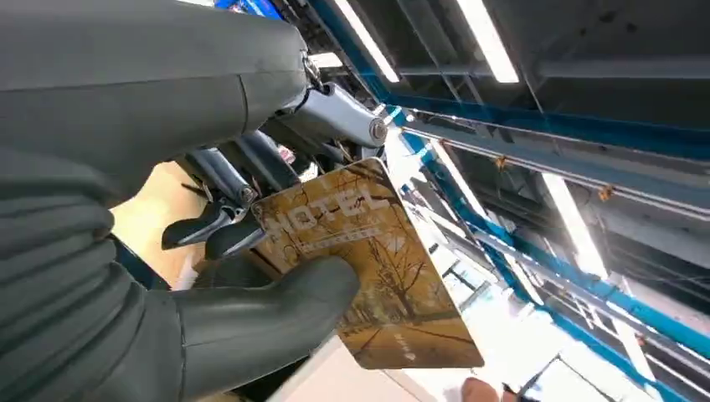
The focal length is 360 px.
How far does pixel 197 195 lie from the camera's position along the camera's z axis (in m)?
1.251

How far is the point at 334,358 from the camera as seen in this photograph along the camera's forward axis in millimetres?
366
